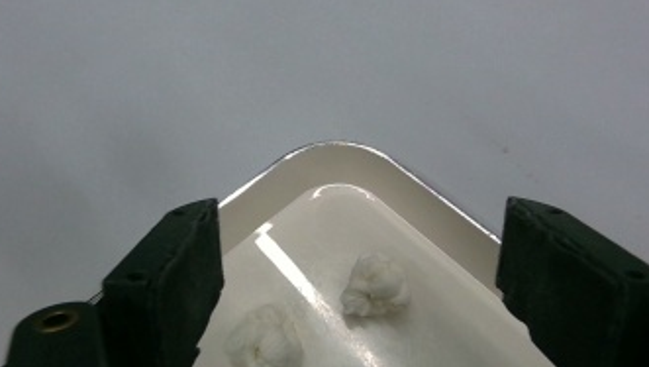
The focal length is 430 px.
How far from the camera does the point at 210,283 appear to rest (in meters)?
0.089

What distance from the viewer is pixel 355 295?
132 millimetres

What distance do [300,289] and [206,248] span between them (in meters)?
0.068

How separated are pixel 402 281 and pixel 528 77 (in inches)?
5.04

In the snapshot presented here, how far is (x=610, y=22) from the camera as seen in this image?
0.218 m

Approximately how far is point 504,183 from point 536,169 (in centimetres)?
1.5

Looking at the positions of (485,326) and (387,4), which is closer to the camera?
(485,326)

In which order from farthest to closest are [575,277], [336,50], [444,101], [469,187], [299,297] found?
[336,50] → [444,101] → [469,187] → [299,297] → [575,277]

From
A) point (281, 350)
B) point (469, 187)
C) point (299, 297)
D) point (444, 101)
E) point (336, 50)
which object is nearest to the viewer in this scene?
point (281, 350)

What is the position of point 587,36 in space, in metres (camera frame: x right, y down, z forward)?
(0.131, -0.073, 0.214)

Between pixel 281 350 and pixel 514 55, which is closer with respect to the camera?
pixel 281 350

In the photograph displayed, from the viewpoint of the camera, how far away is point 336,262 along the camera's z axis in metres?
0.154

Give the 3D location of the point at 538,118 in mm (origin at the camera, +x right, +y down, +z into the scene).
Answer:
(93, -28, 187)

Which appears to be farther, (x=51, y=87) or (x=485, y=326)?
(x=51, y=87)

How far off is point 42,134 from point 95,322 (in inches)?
7.20

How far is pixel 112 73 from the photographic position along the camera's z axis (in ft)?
0.754

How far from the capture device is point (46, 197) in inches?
7.28

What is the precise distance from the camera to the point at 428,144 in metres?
0.184

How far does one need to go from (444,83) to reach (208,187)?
0.119 meters

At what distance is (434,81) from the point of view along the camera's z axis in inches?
8.08

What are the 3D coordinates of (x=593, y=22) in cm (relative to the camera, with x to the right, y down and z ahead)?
(13.7, -8.2, 21.9)

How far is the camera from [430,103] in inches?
7.78

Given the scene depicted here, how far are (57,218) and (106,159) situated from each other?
3.3 centimetres
